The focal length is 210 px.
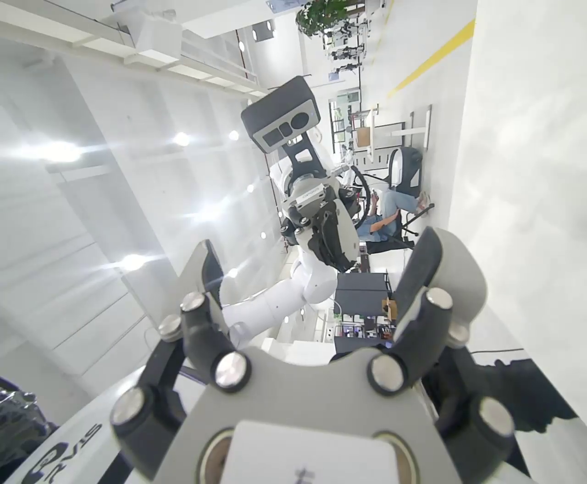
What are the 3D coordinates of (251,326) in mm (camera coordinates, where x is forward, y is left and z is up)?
(505, 148, -248)

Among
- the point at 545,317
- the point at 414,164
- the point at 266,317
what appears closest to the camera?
the point at 545,317

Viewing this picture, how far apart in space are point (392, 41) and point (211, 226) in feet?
17.560

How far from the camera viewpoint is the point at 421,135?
2.594 m

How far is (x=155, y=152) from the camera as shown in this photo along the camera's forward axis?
4173mm

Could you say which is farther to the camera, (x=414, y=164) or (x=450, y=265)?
(x=414, y=164)

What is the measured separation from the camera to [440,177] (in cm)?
215.8

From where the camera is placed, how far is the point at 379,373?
0.056m

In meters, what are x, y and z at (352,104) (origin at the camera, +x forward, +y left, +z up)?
(6.144, -1.248, 3.696)

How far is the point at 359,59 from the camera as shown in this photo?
564.3cm

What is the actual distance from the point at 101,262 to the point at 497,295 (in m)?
5.137

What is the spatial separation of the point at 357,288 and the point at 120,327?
15.362 feet

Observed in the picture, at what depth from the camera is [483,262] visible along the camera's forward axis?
0.332 metres

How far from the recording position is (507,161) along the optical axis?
0.276 metres

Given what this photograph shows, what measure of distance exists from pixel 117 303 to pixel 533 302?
5322 millimetres

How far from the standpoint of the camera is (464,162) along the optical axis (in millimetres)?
385

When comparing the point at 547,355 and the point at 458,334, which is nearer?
the point at 458,334

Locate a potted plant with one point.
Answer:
(320,15)
